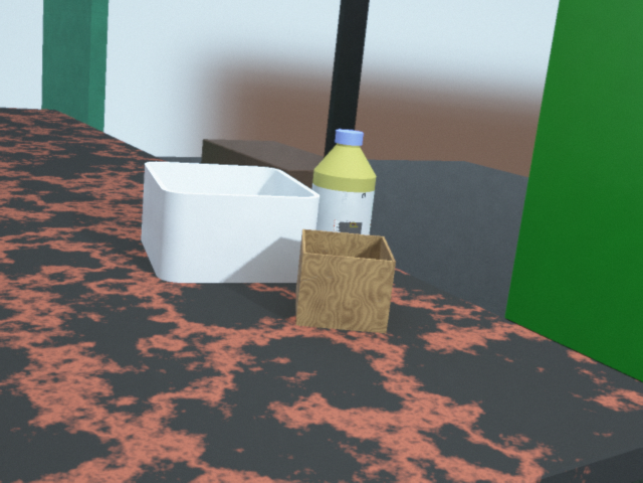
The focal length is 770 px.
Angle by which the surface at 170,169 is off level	90 degrees
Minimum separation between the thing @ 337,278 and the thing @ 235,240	0.03 metres
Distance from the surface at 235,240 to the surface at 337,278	0.14 metres
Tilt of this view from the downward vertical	76 degrees
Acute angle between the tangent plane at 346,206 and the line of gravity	0 degrees
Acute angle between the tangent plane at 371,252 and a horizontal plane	90 degrees
